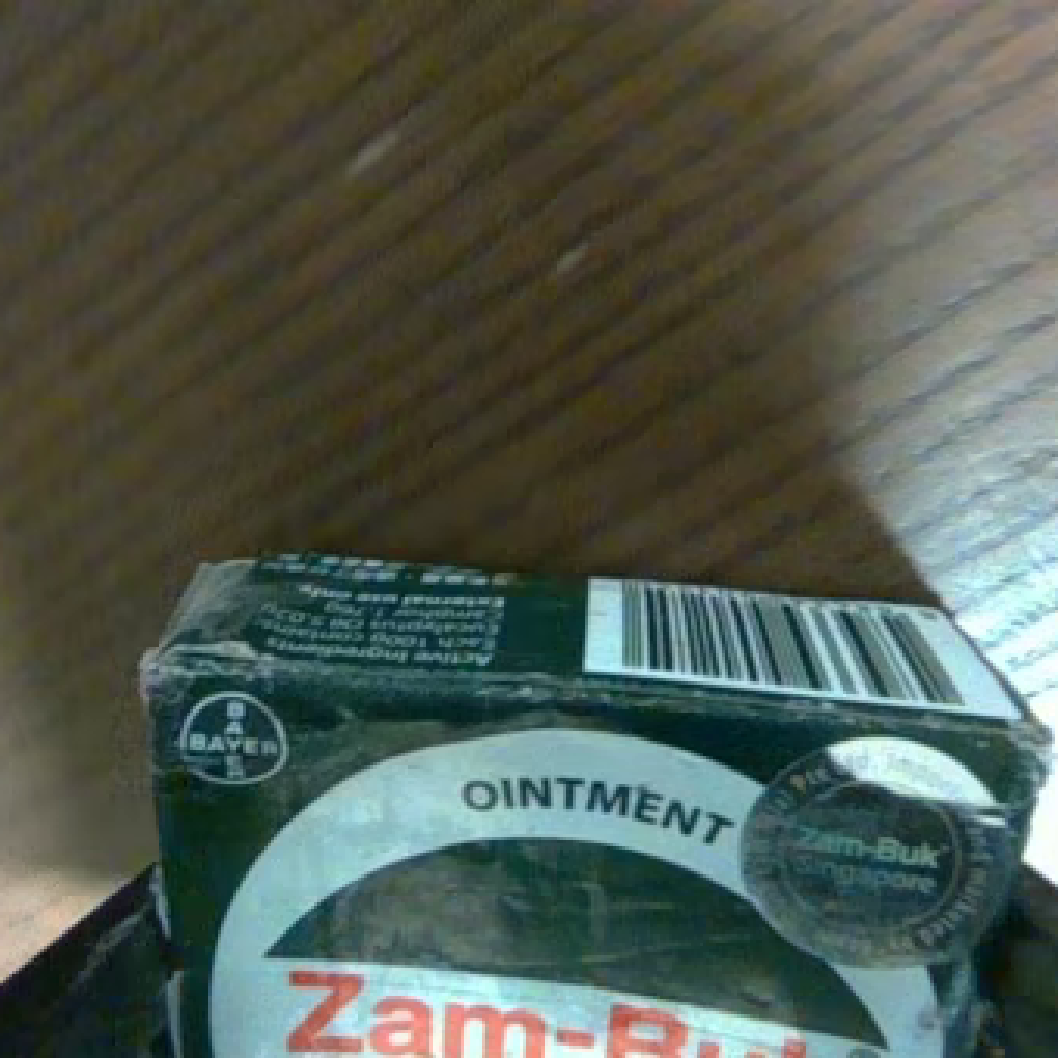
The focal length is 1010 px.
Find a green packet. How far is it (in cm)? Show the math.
Pixel: (595, 823)
Endpoints: (163, 837), (1025, 837)
Size in the image = 1025 − 163 = 862 px
True size ≈ 6.0 cm
Depth = focal length × true size ÷ size in the image = 1010 × 6.0 ÷ 862 = 7.0 cm
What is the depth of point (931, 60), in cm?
7.5
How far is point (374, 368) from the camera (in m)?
0.086
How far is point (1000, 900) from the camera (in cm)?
7.0
